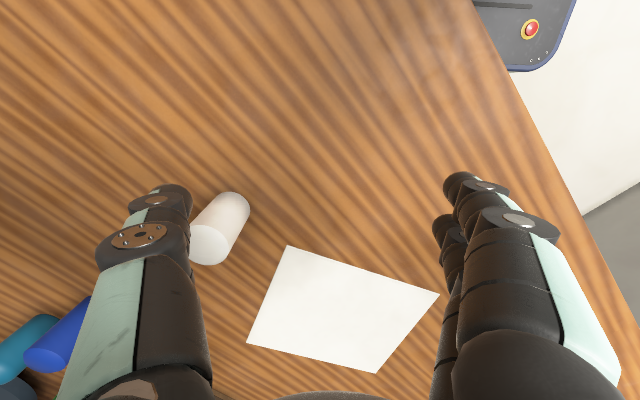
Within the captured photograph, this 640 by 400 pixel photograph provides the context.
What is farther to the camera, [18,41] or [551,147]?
[551,147]

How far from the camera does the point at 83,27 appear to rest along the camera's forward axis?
0.243 meters

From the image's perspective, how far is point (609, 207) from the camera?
114.7 cm

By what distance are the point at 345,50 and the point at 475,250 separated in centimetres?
25.5

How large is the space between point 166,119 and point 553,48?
3.289 feet

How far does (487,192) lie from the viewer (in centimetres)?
11.0

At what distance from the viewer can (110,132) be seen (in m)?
0.286

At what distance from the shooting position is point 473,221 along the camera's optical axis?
0.098 metres

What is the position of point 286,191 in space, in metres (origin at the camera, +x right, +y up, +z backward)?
(-0.046, 0.012, -0.322)

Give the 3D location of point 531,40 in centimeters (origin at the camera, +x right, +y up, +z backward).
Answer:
(60.1, 45.4, -66.4)

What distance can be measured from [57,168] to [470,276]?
0.455 m

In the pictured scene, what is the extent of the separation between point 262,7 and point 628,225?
66.56 inches

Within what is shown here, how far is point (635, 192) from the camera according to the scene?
1116 millimetres

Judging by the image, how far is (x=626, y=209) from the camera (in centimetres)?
109.6

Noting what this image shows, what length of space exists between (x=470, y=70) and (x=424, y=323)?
41.5 centimetres

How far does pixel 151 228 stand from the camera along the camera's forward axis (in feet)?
0.297

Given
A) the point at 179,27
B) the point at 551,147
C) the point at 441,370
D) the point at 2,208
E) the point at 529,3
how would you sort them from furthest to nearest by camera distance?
the point at 551,147 → the point at 529,3 → the point at 2,208 → the point at 179,27 → the point at 441,370

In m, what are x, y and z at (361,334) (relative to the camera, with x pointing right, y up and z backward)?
(0.078, -0.254, -0.441)

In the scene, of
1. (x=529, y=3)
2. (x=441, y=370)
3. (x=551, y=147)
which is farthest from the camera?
(x=551, y=147)

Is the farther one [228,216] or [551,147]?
[551,147]

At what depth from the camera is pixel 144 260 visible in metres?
0.075

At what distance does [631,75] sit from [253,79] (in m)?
1.537

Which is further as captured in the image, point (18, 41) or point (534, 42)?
point (534, 42)
